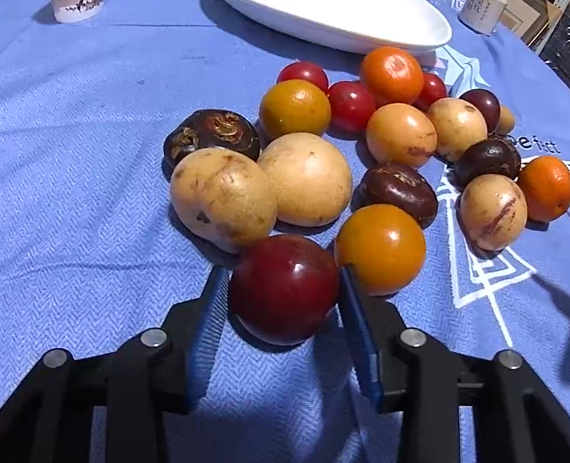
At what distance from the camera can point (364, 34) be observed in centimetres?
20.1

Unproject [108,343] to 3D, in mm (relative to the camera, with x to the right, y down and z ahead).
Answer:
(-66, 44, 109)

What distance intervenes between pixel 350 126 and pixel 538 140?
0.758 feet

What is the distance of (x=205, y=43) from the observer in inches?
8.75

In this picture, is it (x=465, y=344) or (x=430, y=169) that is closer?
(x=465, y=344)

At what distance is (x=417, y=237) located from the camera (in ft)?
0.412

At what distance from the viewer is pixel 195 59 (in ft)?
0.689

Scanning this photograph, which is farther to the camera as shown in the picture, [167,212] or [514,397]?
[167,212]

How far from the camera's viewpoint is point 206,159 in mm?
118

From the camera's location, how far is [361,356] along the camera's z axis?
0.265ft

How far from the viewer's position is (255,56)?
0.223m

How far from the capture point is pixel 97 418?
0.095m

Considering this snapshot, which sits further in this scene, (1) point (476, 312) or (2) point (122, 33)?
(2) point (122, 33)

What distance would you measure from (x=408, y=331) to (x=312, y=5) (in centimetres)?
32.9

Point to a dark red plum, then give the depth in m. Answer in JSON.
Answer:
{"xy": [284, 289], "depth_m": 0.102}

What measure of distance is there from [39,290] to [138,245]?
0.050 meters

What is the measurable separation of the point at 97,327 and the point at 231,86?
16.3 centimetres

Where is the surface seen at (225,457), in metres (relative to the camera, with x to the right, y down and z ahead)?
(-0.020, 0.080, 0.097)
